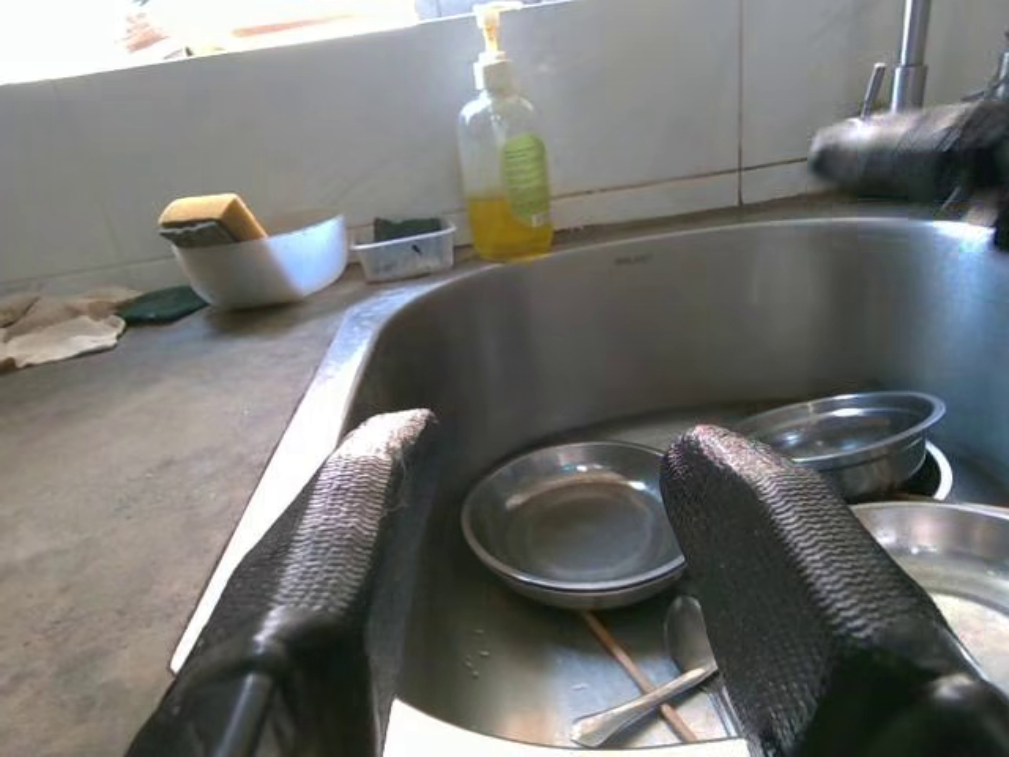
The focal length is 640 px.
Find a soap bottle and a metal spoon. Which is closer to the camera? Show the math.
Soap bottle: at (502, 153), depth ~ 50.5 cm
Metal spoon: at (688, 639), depth ~ 38.9 cm
Depths: 38.9 < 50.5
Answer: metal spoon
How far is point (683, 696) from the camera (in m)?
0.361
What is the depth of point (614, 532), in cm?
50.1
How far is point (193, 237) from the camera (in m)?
0.459
